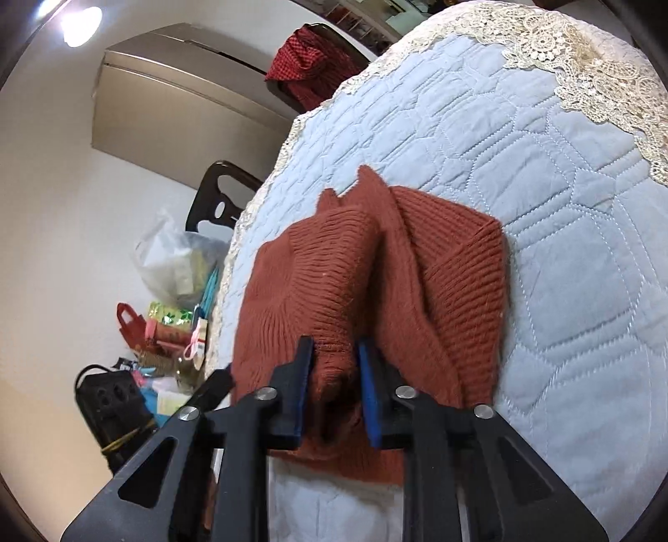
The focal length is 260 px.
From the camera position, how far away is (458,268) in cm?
10.1

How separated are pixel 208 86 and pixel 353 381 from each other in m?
1.14

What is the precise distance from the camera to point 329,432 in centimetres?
10.4

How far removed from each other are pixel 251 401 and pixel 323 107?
47.6 centimetres

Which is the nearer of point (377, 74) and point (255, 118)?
point (377, 74)

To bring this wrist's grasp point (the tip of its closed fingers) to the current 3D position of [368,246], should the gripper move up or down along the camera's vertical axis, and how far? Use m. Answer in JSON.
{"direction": "up", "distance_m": 0.054}

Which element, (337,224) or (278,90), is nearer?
(337,224)

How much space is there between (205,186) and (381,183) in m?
0.83

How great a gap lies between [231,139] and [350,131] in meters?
0.94

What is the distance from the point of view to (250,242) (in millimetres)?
475

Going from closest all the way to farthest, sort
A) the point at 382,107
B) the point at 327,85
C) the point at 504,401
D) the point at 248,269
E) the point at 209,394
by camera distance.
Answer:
the point at 504,401, the point at 209,394, the point at 382,107, the point at 248,269, the point at 327,85

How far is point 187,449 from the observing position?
51mm

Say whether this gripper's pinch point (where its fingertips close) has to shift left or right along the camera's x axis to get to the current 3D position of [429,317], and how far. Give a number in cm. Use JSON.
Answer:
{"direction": "right", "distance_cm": 4.2}

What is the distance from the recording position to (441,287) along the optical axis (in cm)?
10.6

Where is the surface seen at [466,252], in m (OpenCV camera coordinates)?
(0.058, -0.012, 0.100)

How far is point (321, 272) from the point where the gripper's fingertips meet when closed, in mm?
41

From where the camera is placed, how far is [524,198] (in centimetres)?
9.1

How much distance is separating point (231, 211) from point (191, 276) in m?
0.28

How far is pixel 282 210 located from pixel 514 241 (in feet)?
1.08

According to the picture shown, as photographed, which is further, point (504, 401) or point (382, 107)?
point (382, 107)

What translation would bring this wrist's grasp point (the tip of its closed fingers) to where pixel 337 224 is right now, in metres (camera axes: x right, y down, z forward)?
(0.002, -0.068, 0.013)

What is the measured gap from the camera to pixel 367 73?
0.30 m

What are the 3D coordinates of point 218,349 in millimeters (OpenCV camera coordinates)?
(-204, 124, 425)

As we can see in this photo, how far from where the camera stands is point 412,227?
5.22 inches

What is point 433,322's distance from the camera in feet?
0.35

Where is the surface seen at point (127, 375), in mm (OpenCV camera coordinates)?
(-215, 100, 195)

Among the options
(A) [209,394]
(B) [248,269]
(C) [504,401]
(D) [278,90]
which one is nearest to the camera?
(C) [504,401]
